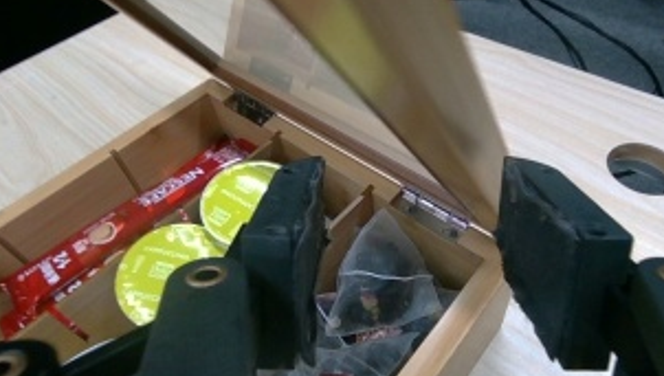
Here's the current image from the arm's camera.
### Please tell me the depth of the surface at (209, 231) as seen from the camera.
24.1 centimeters

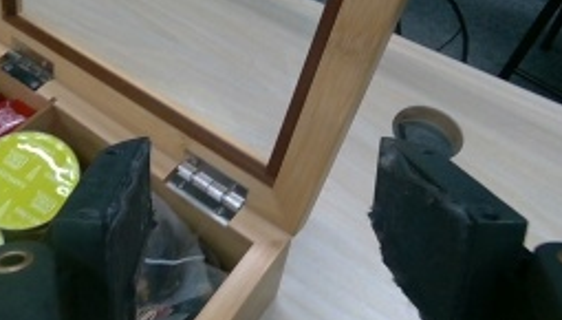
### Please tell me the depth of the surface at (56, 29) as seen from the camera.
25.2 centimeters

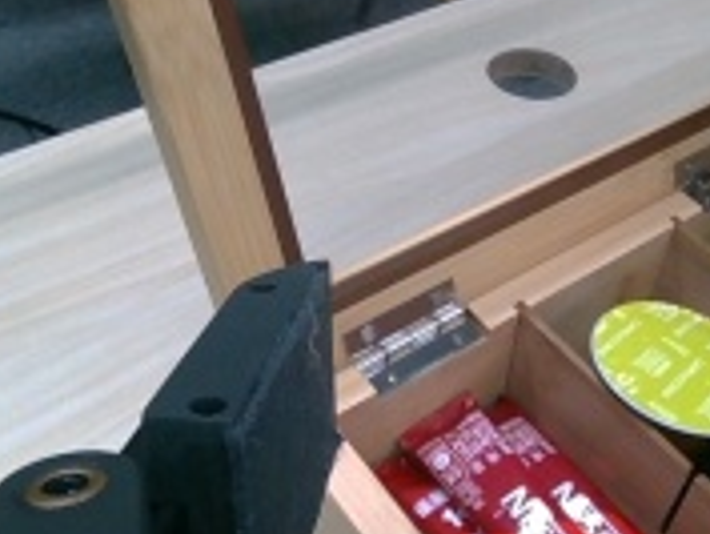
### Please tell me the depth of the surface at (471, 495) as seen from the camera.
23.7 centimeters

